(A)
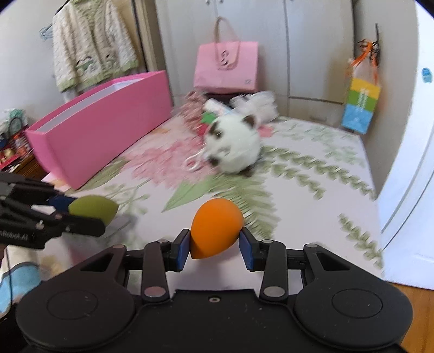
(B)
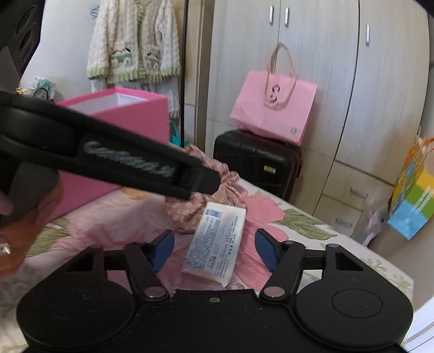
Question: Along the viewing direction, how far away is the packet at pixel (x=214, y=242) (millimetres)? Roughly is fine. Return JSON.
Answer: {"value_mm": 173}

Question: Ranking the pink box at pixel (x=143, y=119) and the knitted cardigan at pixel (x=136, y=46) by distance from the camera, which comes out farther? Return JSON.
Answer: {"value": "knitted cardigan"}

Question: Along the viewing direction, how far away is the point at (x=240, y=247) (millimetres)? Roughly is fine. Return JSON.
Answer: {"value_mm": 201}

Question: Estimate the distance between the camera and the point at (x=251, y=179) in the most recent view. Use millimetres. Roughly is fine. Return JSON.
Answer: {"value_mm": 821}

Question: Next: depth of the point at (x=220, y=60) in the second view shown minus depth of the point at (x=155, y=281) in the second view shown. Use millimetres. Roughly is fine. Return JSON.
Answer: {"value_mm": 821}

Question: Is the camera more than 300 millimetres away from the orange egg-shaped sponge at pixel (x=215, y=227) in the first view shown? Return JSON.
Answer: {"value": false}

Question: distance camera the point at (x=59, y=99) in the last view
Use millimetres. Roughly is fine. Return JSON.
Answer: {"value_mm": 1110}

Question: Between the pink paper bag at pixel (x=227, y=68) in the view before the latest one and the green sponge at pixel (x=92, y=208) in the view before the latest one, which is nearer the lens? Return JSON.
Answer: {"value": "green sponge"}

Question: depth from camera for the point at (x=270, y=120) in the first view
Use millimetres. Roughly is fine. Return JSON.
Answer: {"value_mm": 376}

